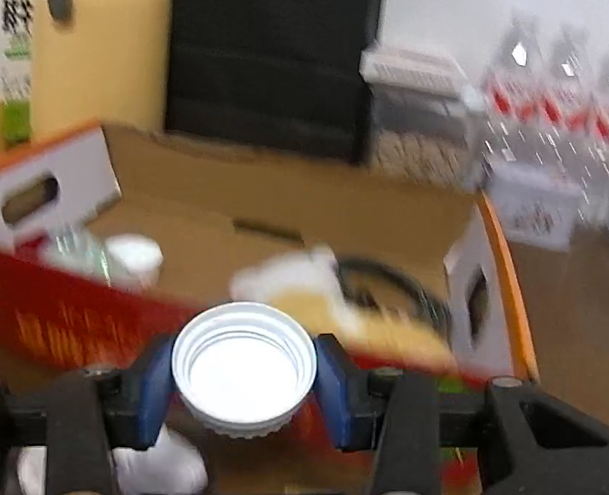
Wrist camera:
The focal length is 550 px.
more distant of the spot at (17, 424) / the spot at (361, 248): The spot at (361, 248)
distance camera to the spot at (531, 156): 22.4in
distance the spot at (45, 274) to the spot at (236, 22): 15.9in
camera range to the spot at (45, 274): 8.9in
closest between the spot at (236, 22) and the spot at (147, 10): The spot at (147, 10)
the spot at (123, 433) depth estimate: 3.5in
